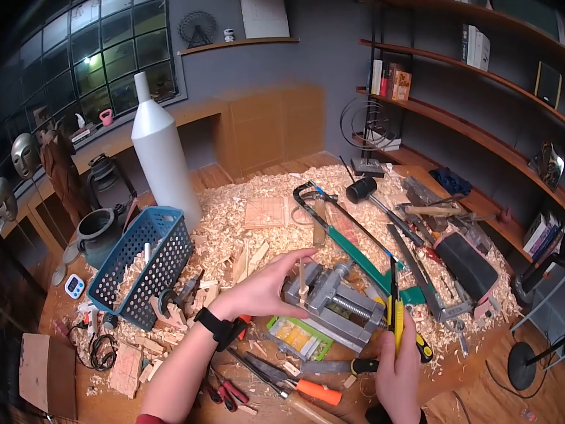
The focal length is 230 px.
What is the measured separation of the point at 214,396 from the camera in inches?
11.16

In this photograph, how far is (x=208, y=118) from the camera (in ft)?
6.55

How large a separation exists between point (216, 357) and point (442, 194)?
896 mm

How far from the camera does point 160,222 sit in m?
0.55

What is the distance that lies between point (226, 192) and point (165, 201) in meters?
0.25

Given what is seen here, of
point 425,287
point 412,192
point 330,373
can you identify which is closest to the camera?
point 330,373

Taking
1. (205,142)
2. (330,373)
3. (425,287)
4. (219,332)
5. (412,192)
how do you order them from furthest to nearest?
(205,142) → (412,192) → (425,287) → (330,373) → (219,332)

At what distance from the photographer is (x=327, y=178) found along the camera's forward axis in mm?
770

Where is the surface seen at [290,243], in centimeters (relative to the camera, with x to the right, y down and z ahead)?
(1.9, 7.6, 54.5)

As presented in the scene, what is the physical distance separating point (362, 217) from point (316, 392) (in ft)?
1.48

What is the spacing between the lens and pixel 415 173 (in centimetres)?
82.5

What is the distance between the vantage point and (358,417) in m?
0.25

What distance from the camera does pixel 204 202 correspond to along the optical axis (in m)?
0.71

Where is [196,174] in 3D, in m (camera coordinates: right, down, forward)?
(-0.906, -0.403, 2.261)

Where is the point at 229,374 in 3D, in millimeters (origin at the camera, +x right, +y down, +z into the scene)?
(-103, 292, 329)

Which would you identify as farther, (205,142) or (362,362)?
(205,142)

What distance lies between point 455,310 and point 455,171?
54.67 inches

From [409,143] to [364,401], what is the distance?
1.62m

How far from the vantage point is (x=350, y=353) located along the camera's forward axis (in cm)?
35.1

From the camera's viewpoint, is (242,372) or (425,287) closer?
(242,372)

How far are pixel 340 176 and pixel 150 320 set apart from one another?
0.72 m

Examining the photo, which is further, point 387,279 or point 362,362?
point 387,279

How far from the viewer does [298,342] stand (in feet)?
1.10
